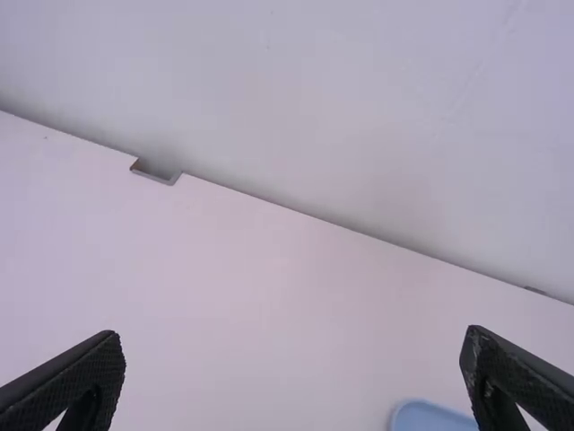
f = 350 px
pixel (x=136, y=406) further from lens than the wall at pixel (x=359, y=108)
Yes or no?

no

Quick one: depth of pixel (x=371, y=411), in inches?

13.5 inches, roughly.

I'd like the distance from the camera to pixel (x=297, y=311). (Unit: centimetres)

That's 39.8 centimetres.

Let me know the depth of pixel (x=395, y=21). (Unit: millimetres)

It's roughly 328 millimetres from the lens.

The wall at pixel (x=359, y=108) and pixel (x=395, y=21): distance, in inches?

I get 3.7 inches.

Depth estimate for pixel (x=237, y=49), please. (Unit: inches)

About 15.1 inches from the camera.

